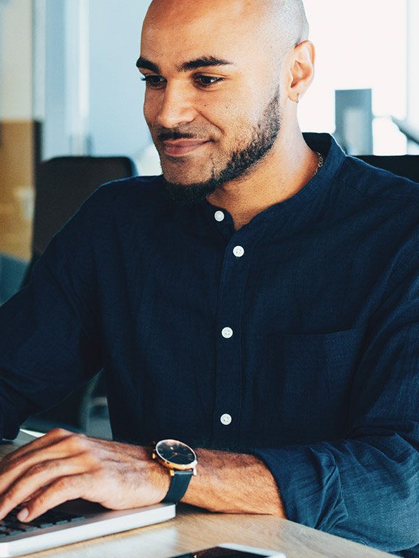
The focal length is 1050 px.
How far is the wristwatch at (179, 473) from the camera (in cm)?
103.9
